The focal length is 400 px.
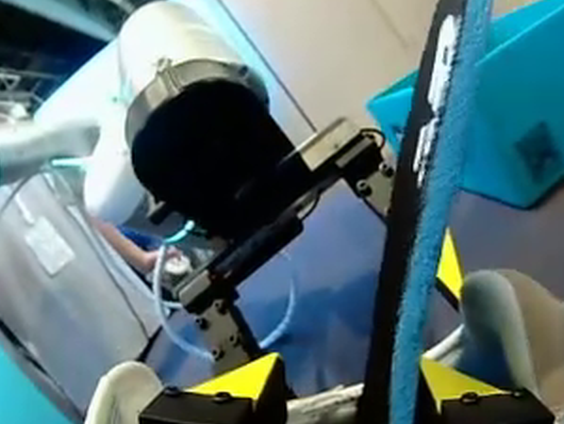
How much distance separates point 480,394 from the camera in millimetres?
79

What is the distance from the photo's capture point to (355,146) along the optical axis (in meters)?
0.191

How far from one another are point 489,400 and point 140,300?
3.171ft

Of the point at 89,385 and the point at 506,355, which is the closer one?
the point at 506,355

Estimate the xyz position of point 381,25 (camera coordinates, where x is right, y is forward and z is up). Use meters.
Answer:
(0.483, 1.831, 0.961)

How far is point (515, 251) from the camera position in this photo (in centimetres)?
28.2

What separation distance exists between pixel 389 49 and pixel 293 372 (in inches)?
73.43

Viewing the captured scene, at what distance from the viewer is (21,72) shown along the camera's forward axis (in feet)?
18.224

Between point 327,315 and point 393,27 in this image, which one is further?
point 393,27

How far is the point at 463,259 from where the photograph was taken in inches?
12.99

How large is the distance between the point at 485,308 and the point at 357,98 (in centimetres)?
197.4

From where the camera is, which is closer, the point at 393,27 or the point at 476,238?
the point at 476,238

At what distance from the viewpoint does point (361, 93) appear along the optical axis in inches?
76.33

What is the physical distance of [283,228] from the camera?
0.212 metres

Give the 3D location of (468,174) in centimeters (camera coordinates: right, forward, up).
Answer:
(20.4, 40.2, 4.2)

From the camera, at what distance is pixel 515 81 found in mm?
289

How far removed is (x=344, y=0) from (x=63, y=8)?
5059mm
